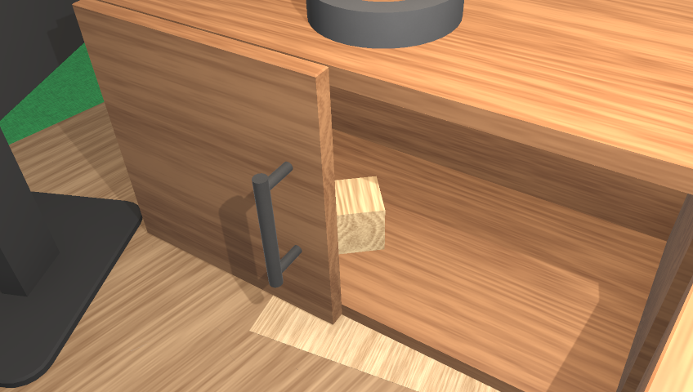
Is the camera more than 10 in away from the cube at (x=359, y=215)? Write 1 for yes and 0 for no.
1

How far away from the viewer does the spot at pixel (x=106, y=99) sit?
20.1 in

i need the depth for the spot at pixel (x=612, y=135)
12.3 in

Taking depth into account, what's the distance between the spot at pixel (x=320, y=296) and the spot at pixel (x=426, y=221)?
5.8 in

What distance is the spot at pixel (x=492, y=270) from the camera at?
21.5 in

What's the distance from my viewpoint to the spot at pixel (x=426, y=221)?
23.6 in

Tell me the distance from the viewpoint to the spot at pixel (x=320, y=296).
19.9 in

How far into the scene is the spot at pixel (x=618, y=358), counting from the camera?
18.7 in

